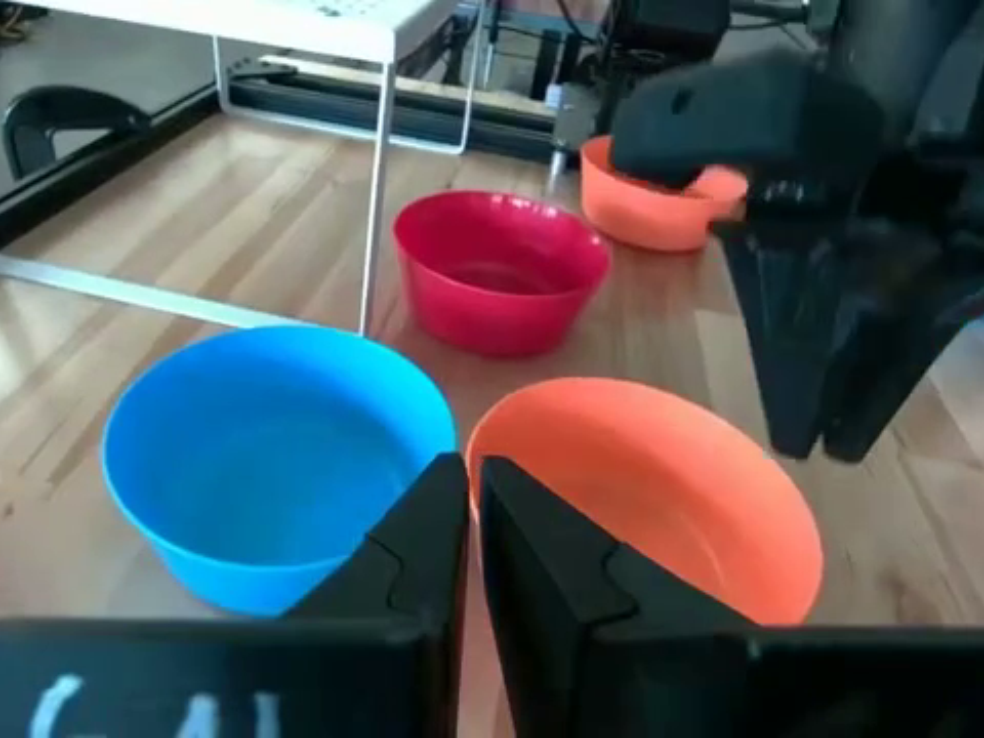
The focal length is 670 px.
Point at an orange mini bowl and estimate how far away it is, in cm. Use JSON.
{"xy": [648, 462], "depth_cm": 27.0}
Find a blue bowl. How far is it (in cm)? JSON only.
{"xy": [279, 429], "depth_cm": 28.3}
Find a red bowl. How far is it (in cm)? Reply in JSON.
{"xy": [503, 257], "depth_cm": 41.0}
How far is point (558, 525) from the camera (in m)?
0.08
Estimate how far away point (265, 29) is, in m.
0.25
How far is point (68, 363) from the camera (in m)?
0.31
